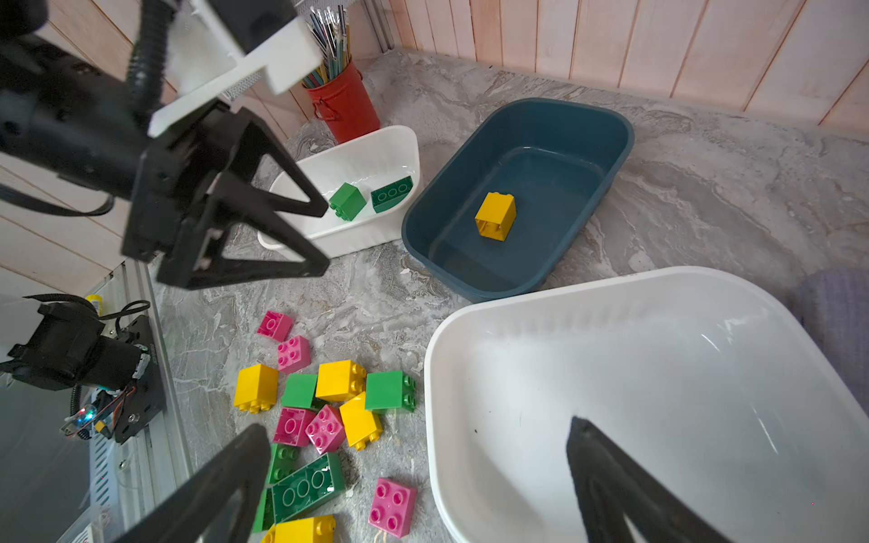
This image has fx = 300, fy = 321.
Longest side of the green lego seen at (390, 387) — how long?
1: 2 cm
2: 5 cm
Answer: 2: 5 cm
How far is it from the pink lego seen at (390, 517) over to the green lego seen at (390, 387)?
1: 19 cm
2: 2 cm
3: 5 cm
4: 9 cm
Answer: 4: 9 cm
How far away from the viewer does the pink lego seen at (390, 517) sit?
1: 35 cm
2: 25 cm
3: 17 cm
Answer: 2: 25 cm
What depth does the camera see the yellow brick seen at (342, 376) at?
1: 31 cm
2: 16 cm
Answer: 1: 31 cm
